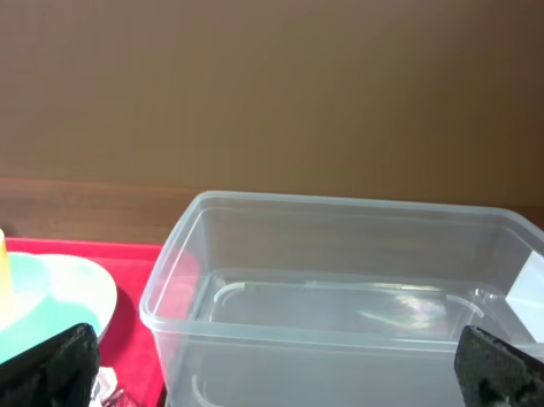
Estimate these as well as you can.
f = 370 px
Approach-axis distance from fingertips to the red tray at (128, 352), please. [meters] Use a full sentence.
Measured along the approach axis, the fingertips are short of the red tray at (128, 352) by 0.158 m.
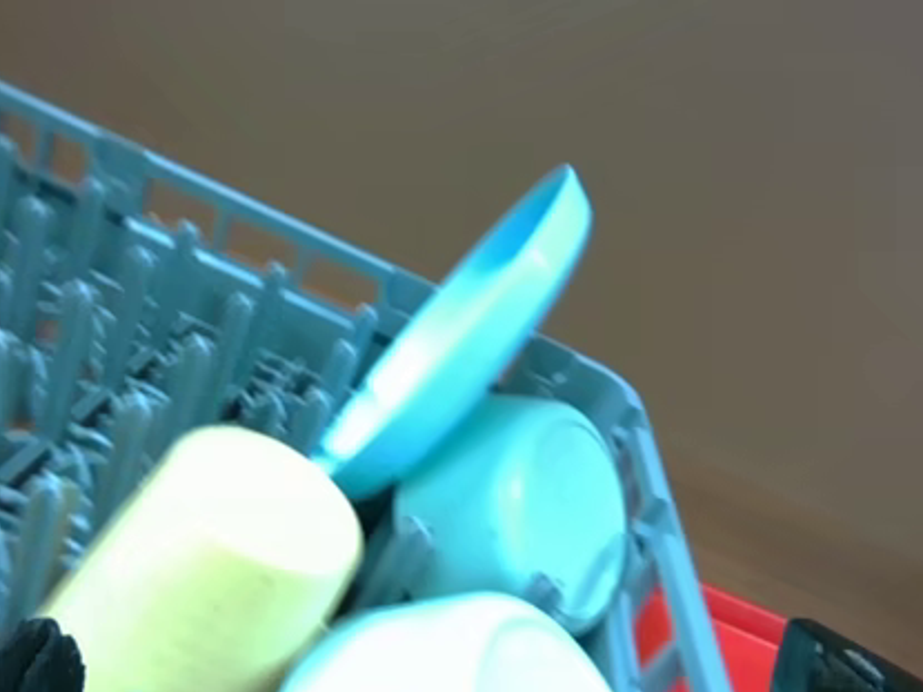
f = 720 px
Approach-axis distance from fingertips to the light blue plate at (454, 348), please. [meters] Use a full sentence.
Measured along the approach axis, the fingertips are short of the light blue plate at (454, 348) by 0.167 m.
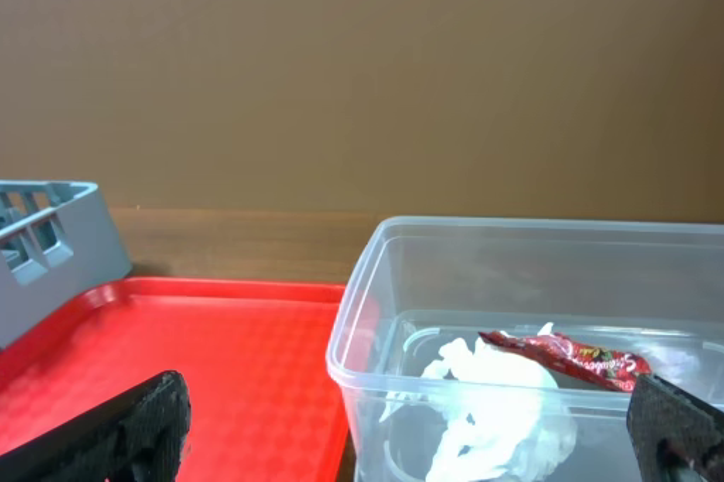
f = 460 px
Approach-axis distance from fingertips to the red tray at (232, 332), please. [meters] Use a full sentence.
Measured along the approach axis, the fingertips are short of the red tray at (232, 332) by 0.253 m.
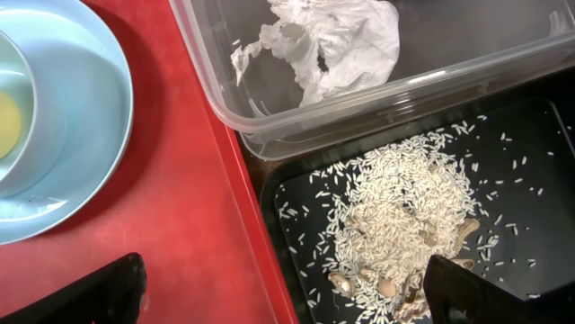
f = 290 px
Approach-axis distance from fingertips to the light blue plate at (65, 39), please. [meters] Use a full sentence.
Measured along the approach axis, the fingertips are short of the light blue plate at (65, 39) by 0.164 m.
